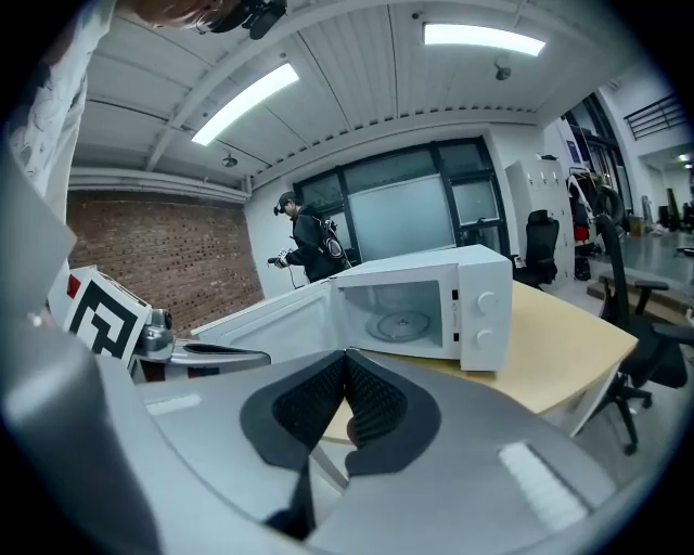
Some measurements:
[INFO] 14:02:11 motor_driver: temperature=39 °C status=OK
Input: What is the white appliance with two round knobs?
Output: A microwave oven
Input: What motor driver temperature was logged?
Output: 39 °C
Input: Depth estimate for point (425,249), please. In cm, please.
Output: 251
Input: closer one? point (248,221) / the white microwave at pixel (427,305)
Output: white microwave at pixel (427,305)
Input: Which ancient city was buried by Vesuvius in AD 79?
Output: Pompeii was buried by the eruption of Vesuvius in AD 79.
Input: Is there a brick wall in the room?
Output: Yes, there is a brick wall on the left.
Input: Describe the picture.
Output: A gripper points toward an open white microwave on a light wooden table, with a person in dark clothes, a brick wall, windows and office chairs behind it.
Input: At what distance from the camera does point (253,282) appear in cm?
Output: 305
